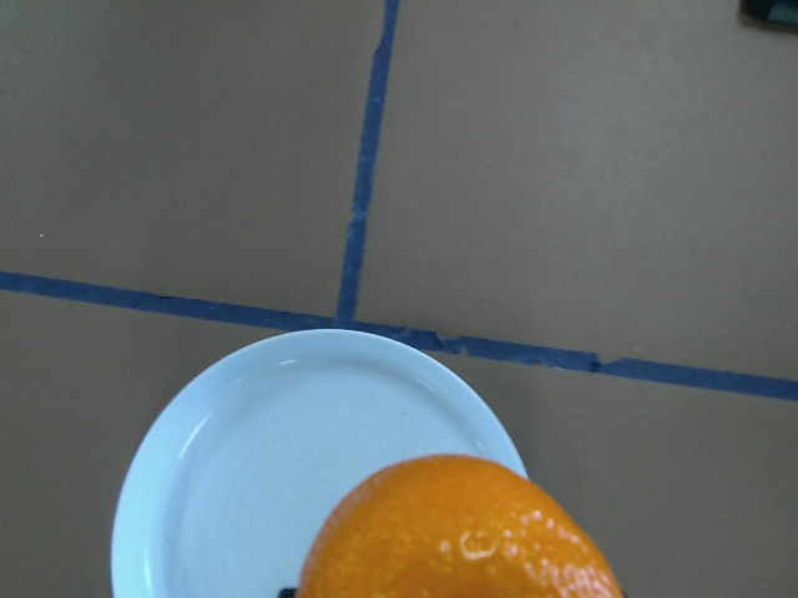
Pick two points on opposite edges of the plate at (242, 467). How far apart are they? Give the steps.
Physical size ~ 17.7 cm
Opposite edges: (112, 544), (457, 376)
Apparent size = sqrt((457 - 112)**2 + (544 - 376)**2) = 384 px
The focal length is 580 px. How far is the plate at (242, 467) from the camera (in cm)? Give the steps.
Distance from the camera = focal length * physical size / apparent size = 580 * 17.7 / 384 = 26.7 cm
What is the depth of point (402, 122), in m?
0.321
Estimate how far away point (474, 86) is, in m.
0.325
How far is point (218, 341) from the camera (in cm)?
29.8
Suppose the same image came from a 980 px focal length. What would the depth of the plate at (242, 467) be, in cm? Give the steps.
Distance from the camera = focal length * physical size / apparent size = 980 * 17.7 / 384 = 45.2 cm
